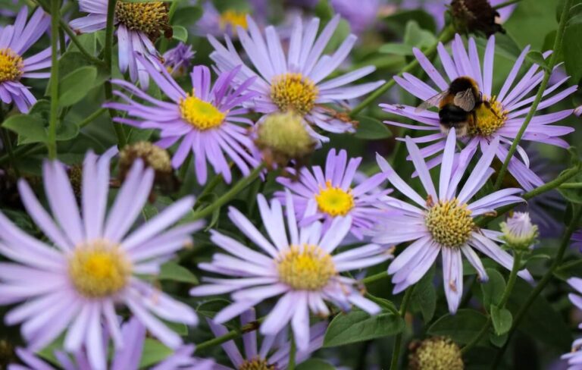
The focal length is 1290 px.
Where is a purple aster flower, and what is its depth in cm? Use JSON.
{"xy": [287, 269], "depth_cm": 30.4}
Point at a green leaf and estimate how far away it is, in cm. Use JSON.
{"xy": [361, 327], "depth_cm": 32.8}
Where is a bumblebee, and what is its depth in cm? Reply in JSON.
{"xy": [458, 105], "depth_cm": 35.7}
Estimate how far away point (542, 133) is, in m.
0.36
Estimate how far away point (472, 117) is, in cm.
36.5
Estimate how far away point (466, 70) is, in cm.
37.5
